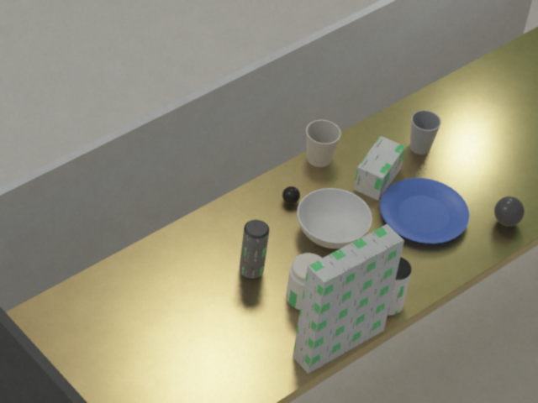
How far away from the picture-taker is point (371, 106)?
423.1 centimetres

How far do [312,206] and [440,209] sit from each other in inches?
11.53

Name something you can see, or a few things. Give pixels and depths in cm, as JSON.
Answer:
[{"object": "ball", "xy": [291, 195], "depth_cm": 359.5}, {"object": "cup", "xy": [321, 142], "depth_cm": 373.2}]

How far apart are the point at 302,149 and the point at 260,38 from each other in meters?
1.00

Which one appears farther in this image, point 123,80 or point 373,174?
point 123,80

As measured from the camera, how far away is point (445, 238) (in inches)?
140.66

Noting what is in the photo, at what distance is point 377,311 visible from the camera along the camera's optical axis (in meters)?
3.32

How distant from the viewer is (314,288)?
10.295 ft

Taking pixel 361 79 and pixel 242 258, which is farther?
pixel 361 79

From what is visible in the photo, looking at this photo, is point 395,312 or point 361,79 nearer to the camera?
point 395,312

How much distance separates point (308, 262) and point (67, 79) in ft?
5.54

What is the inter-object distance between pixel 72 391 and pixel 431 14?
1699 mm

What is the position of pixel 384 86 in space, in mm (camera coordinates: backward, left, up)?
(-4216, -297, 295)

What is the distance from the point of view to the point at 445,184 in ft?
12.10

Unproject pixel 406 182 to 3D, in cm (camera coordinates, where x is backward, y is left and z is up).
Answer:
(-368.2, -30.8, 4.2)

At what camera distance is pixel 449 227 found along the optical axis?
3.61m

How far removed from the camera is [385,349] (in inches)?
167.04

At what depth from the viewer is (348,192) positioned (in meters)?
3.59
